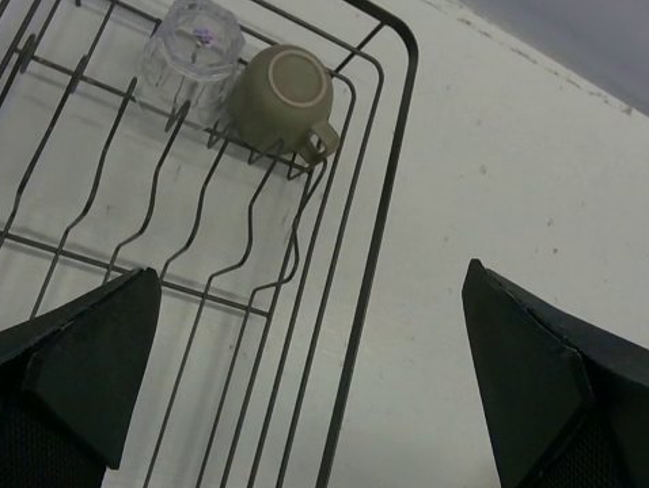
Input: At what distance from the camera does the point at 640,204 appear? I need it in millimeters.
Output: 566mm
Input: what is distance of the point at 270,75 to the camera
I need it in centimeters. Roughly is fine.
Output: 33cm
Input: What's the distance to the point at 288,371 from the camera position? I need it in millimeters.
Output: 379mm
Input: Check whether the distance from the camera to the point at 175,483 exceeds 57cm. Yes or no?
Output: no
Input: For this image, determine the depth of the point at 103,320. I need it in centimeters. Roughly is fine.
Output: 12cm
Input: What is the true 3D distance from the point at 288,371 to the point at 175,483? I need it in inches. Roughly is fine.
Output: 4in
